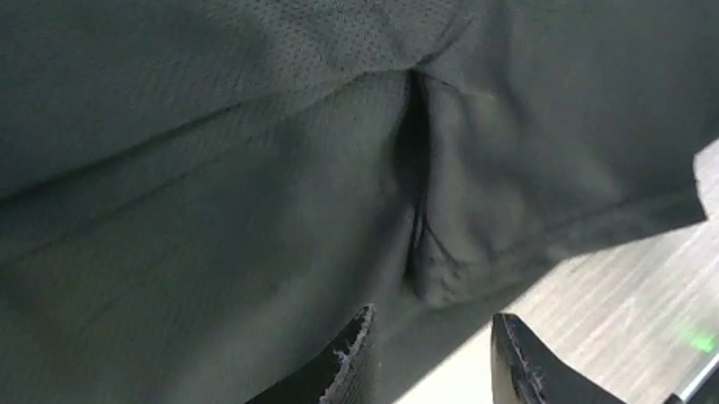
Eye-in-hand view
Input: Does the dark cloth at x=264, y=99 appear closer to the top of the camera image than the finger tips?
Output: Yes.
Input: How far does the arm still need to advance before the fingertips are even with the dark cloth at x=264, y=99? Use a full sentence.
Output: Measured along the approach axis, the fingertips are short of the dark cloth at x=264, y=99 by 26 mm.
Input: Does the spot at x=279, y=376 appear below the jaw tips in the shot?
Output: Yes.
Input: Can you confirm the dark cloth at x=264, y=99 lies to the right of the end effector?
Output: no
